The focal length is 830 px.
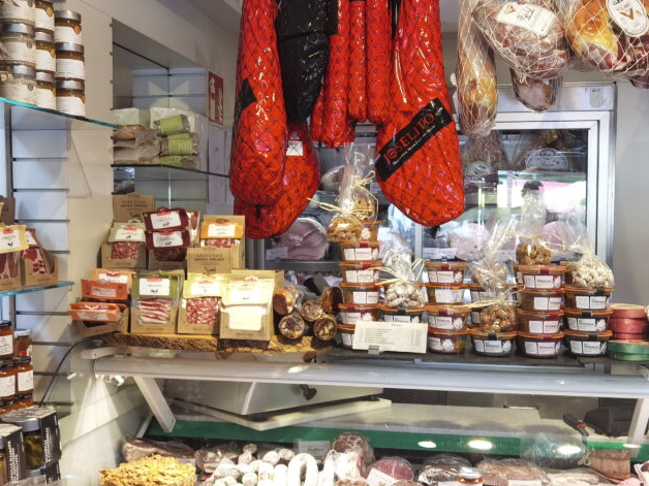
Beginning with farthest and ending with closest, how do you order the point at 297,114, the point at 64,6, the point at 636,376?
the point at 297,114 → the point at 64,6 → the point at 636,376

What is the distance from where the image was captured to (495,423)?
105 inches

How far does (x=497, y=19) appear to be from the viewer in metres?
2.91

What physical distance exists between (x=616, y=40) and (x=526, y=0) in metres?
0.37

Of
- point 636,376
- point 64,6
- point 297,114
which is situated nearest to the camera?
point 636,376

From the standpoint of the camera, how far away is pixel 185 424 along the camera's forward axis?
2.92 metres

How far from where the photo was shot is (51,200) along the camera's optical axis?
9.65 feet

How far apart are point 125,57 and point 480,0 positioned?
5.41 ft

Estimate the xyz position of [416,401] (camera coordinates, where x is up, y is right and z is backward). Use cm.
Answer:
(-54, 31, -278)

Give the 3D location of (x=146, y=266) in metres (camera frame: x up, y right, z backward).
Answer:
(-0.09, -0.69, -3.21)

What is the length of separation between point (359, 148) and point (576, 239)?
4.26 ft

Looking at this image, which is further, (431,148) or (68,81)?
(431,148)

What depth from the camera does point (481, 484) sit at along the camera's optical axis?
2558 mm

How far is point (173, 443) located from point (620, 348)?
60.2 inches

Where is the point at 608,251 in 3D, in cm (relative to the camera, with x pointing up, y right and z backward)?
(-5, 152, -443)

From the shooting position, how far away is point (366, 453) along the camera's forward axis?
2.69 metres

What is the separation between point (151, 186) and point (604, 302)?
2187 mm

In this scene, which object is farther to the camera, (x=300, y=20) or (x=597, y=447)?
(x=300, y=20)

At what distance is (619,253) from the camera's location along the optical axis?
449cm

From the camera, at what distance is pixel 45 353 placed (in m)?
2.89

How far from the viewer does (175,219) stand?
311 centimetres

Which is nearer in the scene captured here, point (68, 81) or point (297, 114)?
point (68, 81)

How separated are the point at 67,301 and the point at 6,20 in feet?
3.26
